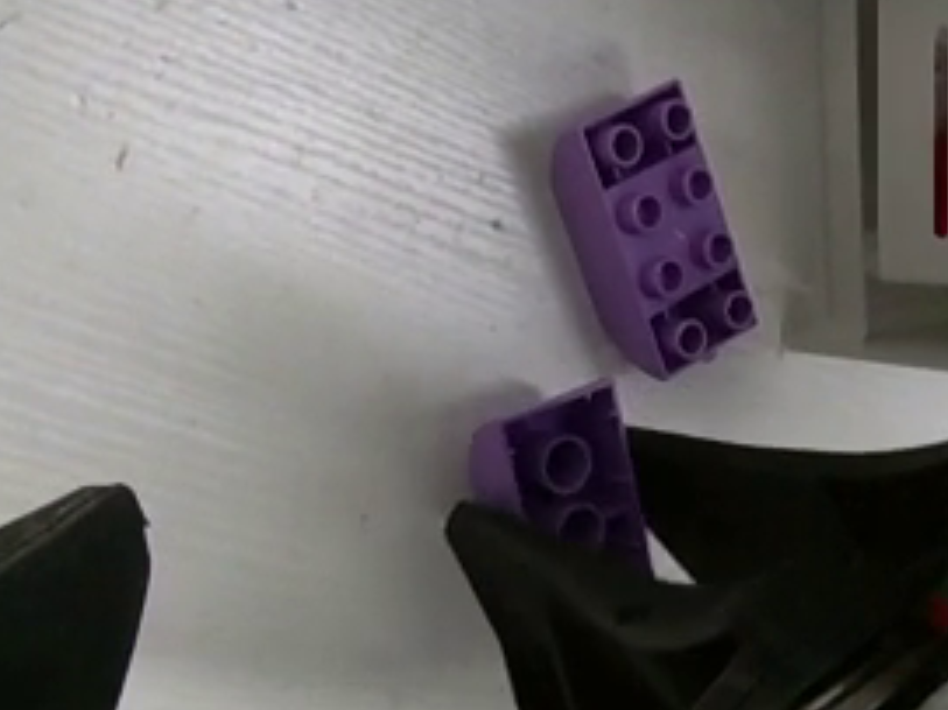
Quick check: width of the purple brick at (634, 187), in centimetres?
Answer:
3.6 cm
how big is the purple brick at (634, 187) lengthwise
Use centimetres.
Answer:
6.2 cm
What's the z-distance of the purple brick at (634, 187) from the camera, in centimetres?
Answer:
31.1 cm
